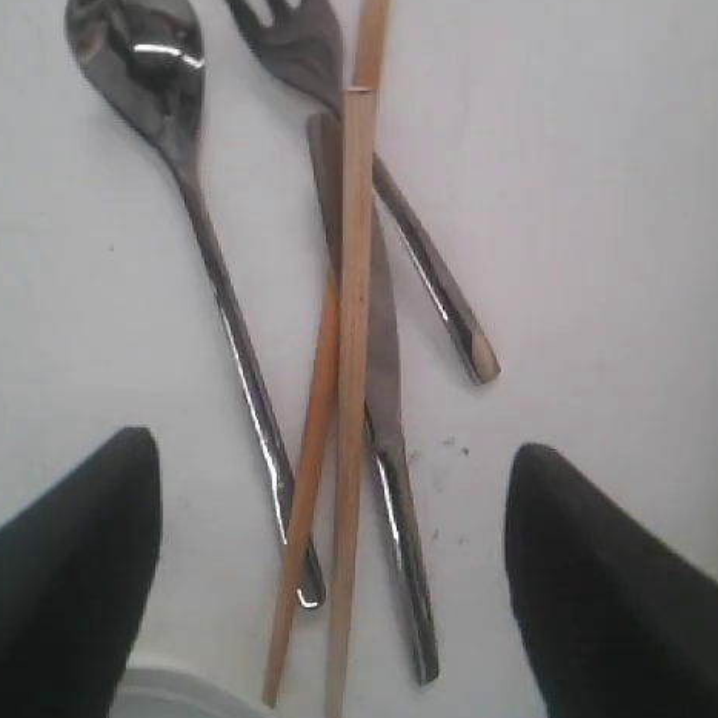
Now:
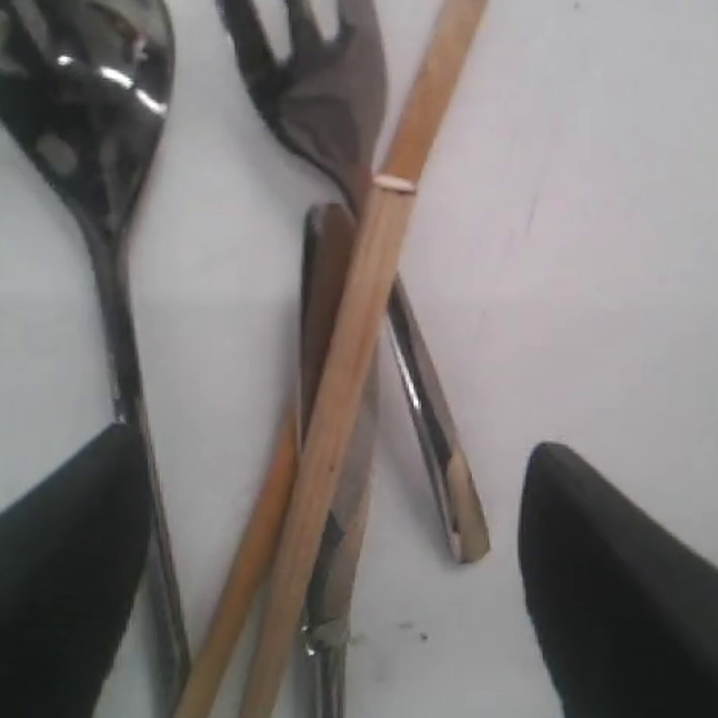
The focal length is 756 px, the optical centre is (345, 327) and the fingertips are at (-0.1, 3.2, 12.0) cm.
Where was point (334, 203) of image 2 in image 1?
[323, 113]
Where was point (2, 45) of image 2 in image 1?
[104, 42]
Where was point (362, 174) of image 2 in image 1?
[337, 90]
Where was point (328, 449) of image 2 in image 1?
[355, 286]
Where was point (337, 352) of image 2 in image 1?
[347, 215]
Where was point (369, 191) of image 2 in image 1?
[343, 98]
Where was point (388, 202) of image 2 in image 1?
[355, 100]
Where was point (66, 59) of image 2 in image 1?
[140, 46]
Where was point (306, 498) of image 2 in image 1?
[349, 324]
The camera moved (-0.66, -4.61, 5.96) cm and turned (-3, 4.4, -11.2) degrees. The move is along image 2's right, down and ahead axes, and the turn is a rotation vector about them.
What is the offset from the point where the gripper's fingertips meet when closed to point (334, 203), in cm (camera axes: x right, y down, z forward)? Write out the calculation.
Match in image 1: (323, 113)
Lens distortion: small
With the camera's turn undone = (323, 113) rotated by (3, -4.4, 11.2) degrees = (311, 63)
Parallax in y = 63 - 203 = -140 px
Pixels from centre = 63 - 327 = -264 px
Depth = (focal length * move down - pixels from centre * move ahead) / parallax = (756 * (-4.61) - (-264) * 5.96) / (-140) = (-3485.16 - (-1573.44)) / (-140) = -1911.72 / (-140) = 13.7 cm
Right of the camera = (x - centre x) * depth / focal length = (334 - 345) * 13.7 / 756 = -0.2 cm
Down from the camera = (y - centre y) * depth / focal length = (203 - 327) * 13.7 / 756 = -2.2 cm
From the fingertips = (right, down, depth) - fingertips = (-0.2, -2.2, 13.7) - (-0.1, 3.2, 12.0) = (-0.1, -5.4, 1.7) cm
Between the fingers? no
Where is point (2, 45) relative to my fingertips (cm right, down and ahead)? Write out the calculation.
Match in image 1: (104, 42)
Lens distortion: small
With the camera's turn undone = (104, 42) rotated by (3, -4.4, 11.2) degrees = (100, -62)
Parallax in y = -62 - 45 = -107 px
Pixels from centre = -62 - 327 = -389 px
Depth = (focal length * move down - pixels from centre * move ahead) / parallax = (756 * (-4.61) - (-389) * 5.96) / (-107) = (-3485.16 - (-2318.44)) / (-107) = -1166.72 / (-107) = 10.9 cm
Right of the camera = (x - centre x) * depth / focal length = (2 - 345) * 10.9 / 756 = -4.9 cm
Down from the camera = (y - centre y) * depth / focal length = (45 - 327) * 10.9 / 756 = -4.1 cm
From the fingertips = (right, down, depth) - fingertips = (-4.9, -4.1, 10.9) - (-0.1, 3.2, 12.0) = (-4.8, -7.3, -1.1) cm
Between the fingers? no
